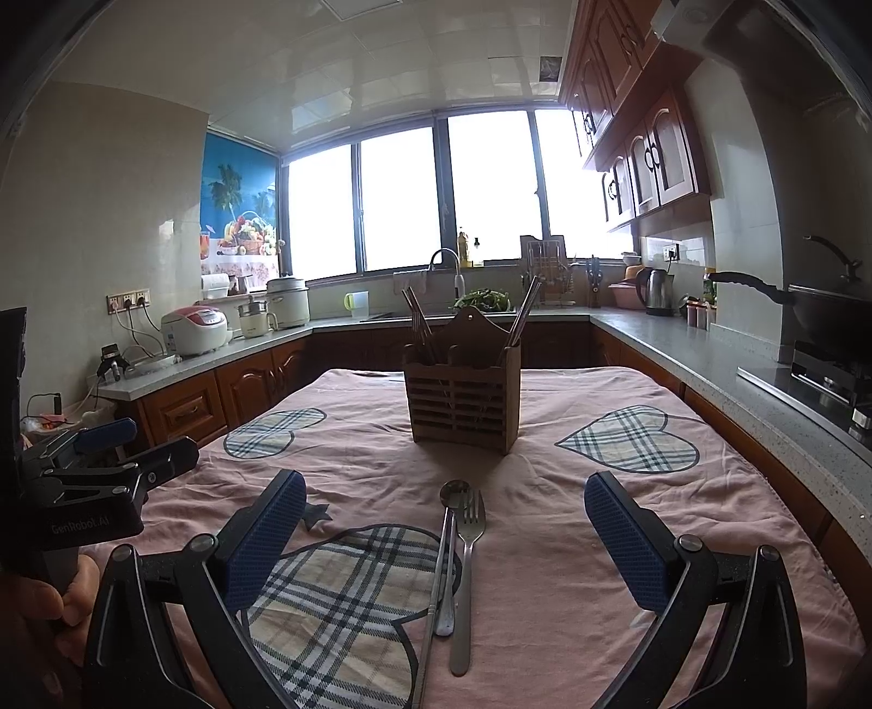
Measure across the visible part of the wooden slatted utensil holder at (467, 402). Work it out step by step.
True size ~ 18.7 cm
Opposite edges: (460, 443), (463, 309)
Apparent size = sqrt((463 - 460)**2 + (443 - 309)**2) = 134 px
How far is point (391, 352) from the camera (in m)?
1.670
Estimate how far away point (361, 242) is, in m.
2.310
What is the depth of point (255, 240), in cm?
207.6
